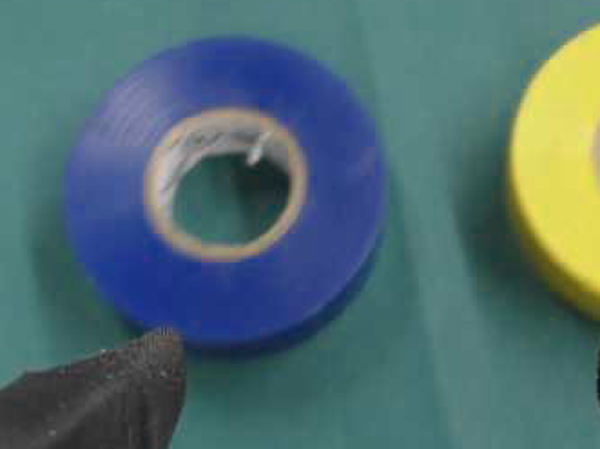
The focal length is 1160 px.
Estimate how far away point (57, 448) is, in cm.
11.6
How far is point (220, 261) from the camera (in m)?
0.261
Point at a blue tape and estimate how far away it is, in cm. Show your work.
Pixel: (243, 303)
Edge pixels: (81, 132), (372, 250)
Apparent size = √((372 − 81)² + (250 − 132)²) = 314 px
Physical size ≈ 7.4 cm
Depth = focal length × physical size / apparent size = 1160 × 7.4 / 314 = 27.3 cm
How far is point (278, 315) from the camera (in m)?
0.258
